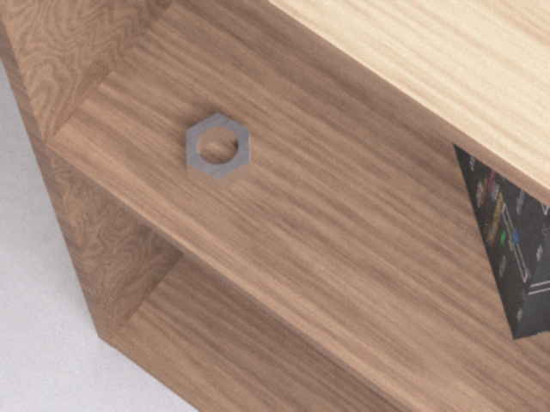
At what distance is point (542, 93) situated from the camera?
0.475 meters

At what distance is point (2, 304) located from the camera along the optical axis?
102.1cm

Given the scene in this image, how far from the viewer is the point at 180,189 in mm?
751

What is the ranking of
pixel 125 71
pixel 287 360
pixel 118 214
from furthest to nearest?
1. pixel 287 360
2. pixel 118 214
3. pixel 125 71

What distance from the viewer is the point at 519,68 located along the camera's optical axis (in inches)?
18.82

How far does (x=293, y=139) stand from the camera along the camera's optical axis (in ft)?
2.487

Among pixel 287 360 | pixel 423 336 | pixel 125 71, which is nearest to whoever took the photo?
pixel 423 336

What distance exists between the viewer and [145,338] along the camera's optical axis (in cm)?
100.1

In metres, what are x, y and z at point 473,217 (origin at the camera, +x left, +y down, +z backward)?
(-0.080, 0.005, -0.743)

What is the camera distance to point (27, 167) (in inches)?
41.42

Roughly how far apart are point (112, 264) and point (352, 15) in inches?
18.06

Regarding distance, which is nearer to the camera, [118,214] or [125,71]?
[125,71]

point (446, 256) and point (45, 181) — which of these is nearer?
point (446, 256)

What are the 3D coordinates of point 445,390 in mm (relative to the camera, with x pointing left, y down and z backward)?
(-67, 72, -716)

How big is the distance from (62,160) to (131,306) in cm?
24.6

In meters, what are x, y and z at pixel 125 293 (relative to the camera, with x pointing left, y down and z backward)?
(0.079, 0.047, -0.972)

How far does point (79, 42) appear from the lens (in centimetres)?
72.6

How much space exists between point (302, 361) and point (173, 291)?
8.2 centimetres

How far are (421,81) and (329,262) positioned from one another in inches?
10.48

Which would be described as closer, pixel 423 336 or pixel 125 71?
pixel 423 336

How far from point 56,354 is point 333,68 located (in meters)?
0.312

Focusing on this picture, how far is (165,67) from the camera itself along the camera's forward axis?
77.2 centimetres

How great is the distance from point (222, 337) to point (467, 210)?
286 mm
